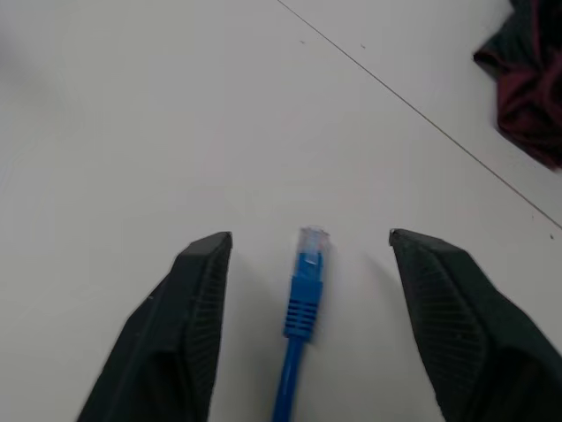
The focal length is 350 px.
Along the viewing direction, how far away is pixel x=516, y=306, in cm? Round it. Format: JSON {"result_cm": 6}
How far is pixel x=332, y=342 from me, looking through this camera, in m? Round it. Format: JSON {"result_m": 0.13}
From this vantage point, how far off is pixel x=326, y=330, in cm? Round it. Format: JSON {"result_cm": 13}
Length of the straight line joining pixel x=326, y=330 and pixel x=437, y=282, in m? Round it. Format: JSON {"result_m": 0.06}
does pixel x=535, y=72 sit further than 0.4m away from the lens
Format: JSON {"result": false}
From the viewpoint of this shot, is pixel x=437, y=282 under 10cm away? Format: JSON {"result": true}
